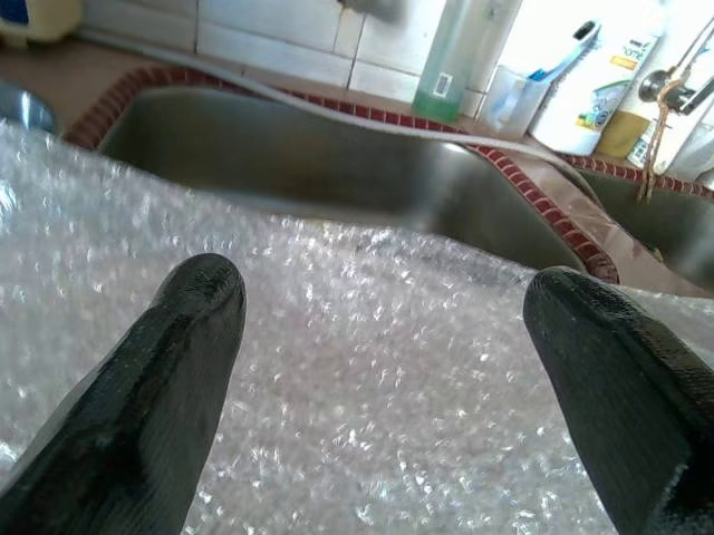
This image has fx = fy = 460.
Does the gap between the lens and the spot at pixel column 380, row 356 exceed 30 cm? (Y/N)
N.

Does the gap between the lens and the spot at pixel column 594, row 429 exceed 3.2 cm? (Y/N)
Y.

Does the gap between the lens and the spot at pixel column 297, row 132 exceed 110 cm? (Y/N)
N.

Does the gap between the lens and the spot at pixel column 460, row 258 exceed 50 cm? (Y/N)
N.

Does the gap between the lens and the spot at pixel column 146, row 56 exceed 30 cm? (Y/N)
Y.

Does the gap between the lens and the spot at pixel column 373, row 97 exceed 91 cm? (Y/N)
N.

